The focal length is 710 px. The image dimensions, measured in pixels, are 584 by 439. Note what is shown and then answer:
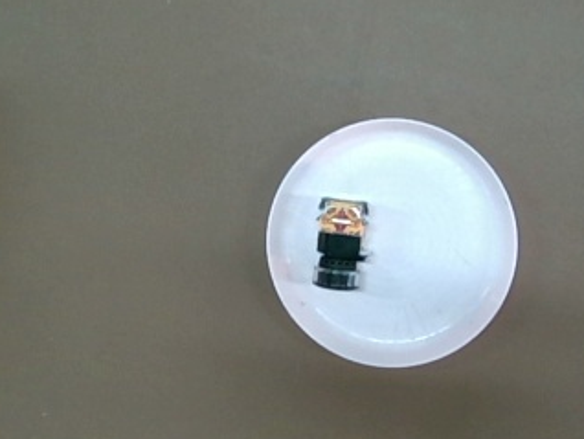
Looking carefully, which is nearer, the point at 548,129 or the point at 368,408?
the point at 548,129

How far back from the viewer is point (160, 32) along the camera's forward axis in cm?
55.5

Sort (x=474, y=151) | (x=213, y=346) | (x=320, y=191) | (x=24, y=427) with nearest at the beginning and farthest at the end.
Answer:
1. (x=474, y=151)
2. (x=320, y=191)
3. (x=213, y=346)
4. (x=24, y=427)

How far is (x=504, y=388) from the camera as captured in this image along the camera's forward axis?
1.743 ft

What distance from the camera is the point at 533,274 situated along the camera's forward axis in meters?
0.518

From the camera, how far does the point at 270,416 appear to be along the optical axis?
0.569 metres

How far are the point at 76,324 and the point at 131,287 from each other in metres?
0.057

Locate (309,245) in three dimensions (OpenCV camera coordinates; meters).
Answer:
(0.014, 0.019, 0.539)

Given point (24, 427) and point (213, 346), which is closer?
point (213, 346)

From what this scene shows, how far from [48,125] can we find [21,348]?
185 mm

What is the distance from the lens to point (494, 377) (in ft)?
1.744

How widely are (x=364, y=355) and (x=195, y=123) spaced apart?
220 millimetres

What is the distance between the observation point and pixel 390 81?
0.525 m

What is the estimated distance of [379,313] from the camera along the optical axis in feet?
1.761

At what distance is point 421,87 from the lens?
1.710 feet

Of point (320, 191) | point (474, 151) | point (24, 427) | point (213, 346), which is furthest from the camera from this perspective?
point (24, 427)

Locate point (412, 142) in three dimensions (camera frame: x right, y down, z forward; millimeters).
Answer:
(88, -56, 514)

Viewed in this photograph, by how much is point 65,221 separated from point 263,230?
16.2cm

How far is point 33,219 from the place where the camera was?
0.591m

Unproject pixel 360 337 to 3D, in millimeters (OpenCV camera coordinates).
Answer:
(53, 90, 541)

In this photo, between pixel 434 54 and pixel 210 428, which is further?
pixel 210 428

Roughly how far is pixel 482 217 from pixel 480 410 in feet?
0.494

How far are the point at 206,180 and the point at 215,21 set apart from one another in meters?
0.122
